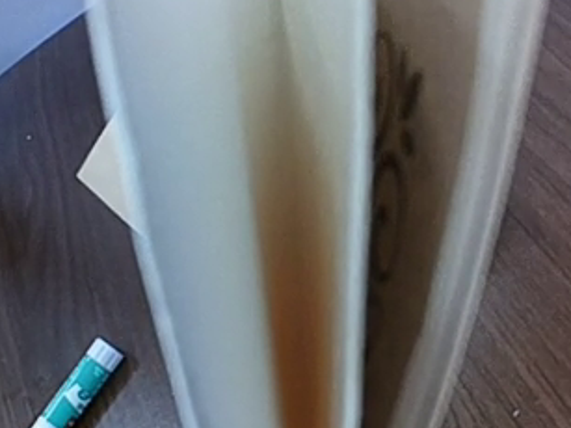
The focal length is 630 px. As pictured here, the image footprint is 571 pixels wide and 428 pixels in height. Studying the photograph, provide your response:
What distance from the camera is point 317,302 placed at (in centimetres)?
6.1

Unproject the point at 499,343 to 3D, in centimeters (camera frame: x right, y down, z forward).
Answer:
(10.2, 6.0, 28.4)

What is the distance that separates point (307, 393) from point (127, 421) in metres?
0.32

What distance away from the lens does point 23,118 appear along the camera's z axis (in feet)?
2.07

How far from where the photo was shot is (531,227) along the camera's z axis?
315mm

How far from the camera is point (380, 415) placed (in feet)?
0.19

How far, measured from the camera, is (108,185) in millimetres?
378

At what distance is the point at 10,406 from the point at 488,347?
30.9 centimetres

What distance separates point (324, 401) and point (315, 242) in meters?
0.01

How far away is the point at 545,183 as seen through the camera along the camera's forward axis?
32.8cm

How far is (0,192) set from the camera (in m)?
0.56

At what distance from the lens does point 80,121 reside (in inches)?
22.29

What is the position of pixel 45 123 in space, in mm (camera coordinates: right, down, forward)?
(-238, -94, 597)

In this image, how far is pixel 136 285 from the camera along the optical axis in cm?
40.4

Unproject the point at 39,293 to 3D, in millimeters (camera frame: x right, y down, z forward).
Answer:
(-182, 55, 441)
